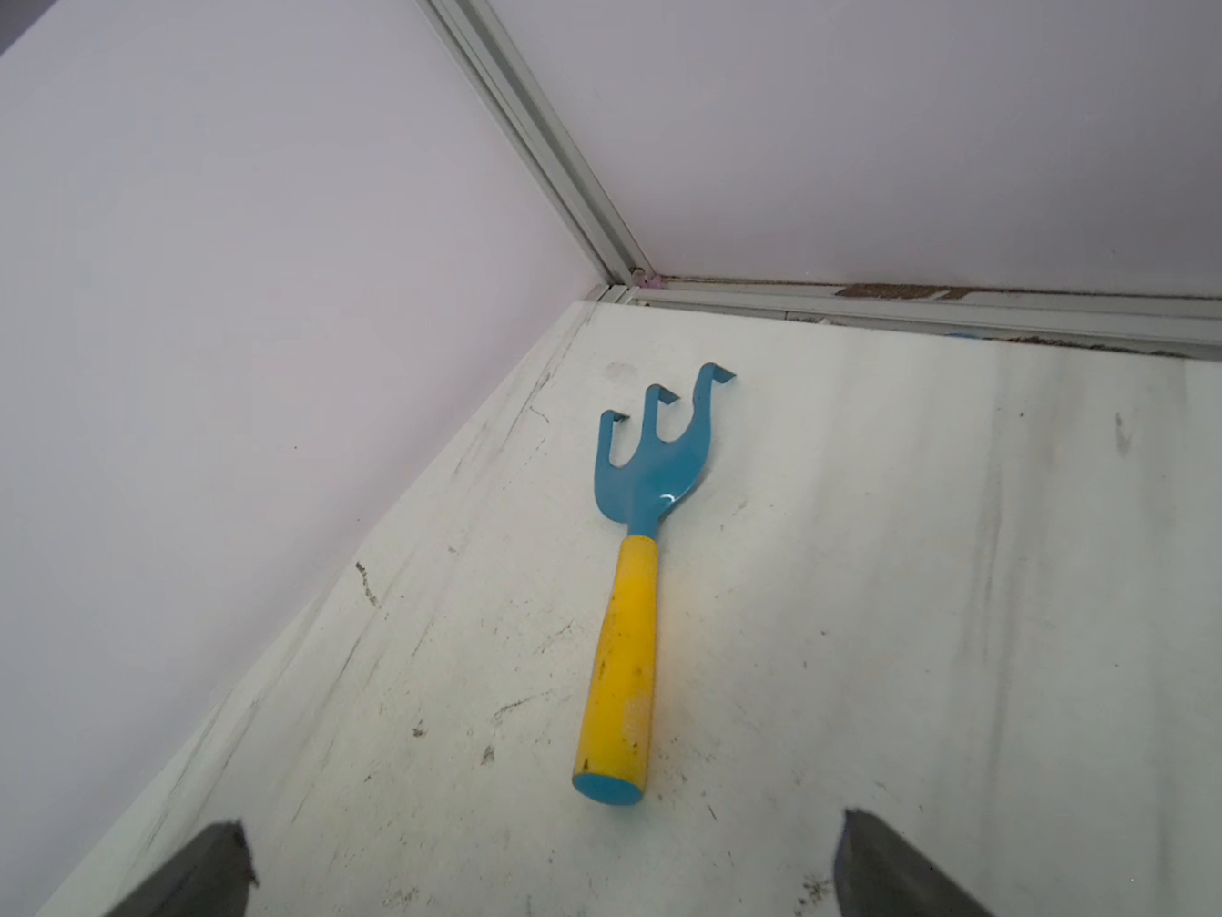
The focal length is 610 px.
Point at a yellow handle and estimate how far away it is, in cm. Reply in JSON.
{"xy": [619, 702], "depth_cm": 22.2}
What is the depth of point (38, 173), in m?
0.387
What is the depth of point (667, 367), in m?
0.375
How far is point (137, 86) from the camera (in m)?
0.396
